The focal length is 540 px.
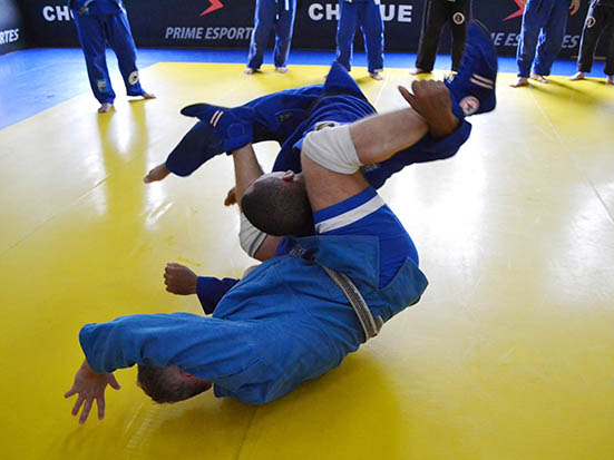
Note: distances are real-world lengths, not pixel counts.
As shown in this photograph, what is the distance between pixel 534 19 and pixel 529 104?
1.13 m

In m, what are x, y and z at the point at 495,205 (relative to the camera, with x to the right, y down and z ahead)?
(0.90, -0.12, 2.57)

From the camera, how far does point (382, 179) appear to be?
166 centimetres

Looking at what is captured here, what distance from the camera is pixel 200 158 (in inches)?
74.9

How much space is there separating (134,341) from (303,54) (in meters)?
6.16

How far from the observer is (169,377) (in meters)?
1.32

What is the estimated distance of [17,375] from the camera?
1585 millimetres

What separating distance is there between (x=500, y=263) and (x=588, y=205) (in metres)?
0.78

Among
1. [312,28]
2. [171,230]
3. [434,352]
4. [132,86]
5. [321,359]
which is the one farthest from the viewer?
[312,28]

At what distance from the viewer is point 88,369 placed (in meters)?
1.32

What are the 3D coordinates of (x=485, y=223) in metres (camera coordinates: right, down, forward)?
(0.80, -0.03, 2.40)

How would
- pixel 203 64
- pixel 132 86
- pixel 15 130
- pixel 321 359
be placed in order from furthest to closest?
pixel 203 64
pixel 132 86
pixel 15 130
pixel 321 359

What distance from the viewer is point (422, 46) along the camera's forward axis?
537 cm

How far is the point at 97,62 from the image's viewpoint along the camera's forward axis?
429 cm

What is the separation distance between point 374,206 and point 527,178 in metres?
1.73

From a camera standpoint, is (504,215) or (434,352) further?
(504,215)

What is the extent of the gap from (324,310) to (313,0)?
6.37 metres

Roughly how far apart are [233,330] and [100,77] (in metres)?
3.63

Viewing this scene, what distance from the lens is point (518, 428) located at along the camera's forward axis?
4.57 feet

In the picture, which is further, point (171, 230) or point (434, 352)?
point (171, 230)

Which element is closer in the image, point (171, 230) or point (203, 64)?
point (171, 230)

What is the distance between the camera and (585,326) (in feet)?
5.72

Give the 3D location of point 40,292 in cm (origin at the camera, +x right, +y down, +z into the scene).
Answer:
(-98, 23, 197)
